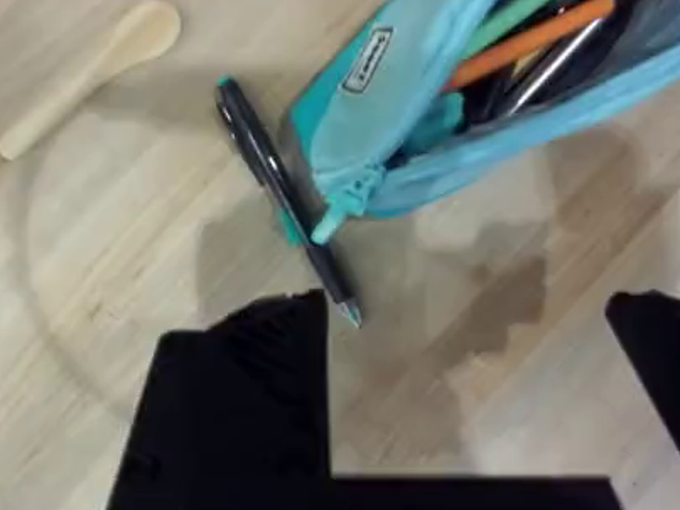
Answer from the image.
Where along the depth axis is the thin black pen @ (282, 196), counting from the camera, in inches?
Approx. 12.4 in.
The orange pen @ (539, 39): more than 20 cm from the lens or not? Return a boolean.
True
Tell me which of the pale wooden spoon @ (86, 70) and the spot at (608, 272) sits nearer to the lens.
The pale wooden spoon @ (86, 70).
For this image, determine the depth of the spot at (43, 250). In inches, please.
Approx. 12.2 in.
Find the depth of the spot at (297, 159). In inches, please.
Approx. 12.7 in.
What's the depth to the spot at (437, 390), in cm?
Approx. 34.2 cm.
